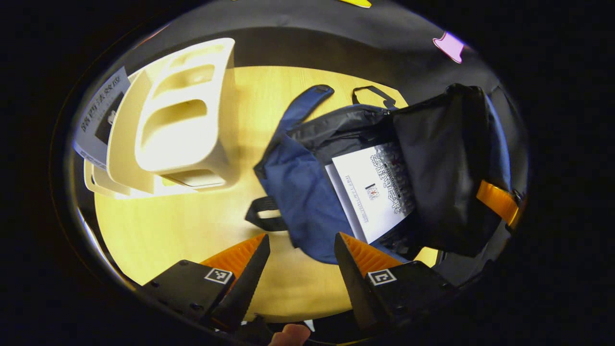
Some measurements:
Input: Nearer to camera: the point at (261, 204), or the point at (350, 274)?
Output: the point at (350, 274)
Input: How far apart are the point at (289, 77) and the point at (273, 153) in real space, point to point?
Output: 27.4 cm
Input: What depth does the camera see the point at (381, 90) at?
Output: 39.5 cm
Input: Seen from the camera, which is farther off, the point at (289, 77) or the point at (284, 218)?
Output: the point at (289, 77)
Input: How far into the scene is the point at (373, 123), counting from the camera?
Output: 22.2 cm
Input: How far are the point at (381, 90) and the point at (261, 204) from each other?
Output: 52.5 cm
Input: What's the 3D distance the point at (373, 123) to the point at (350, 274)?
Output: 23.8 cm
